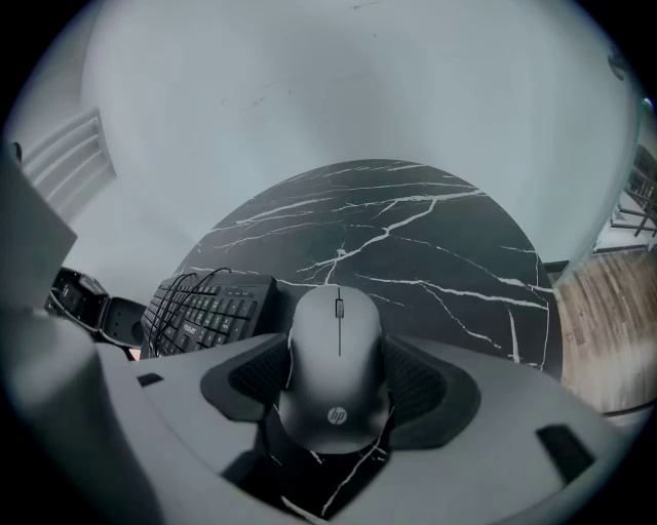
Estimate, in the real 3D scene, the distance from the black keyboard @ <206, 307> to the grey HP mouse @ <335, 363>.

7.3 in

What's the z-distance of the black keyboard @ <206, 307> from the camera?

6.5 in

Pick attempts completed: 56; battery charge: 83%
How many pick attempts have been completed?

56 pick attempts

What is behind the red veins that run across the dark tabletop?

The veins on the dark tabletop are white, not red.

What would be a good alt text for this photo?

A wide-angle view of a gripper at a computer mouse above a round, dark marble-patterned table, with a keyboard to the left.

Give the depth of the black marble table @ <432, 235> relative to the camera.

5.8 in

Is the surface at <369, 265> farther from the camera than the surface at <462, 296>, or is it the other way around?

the surface at <369, 265>

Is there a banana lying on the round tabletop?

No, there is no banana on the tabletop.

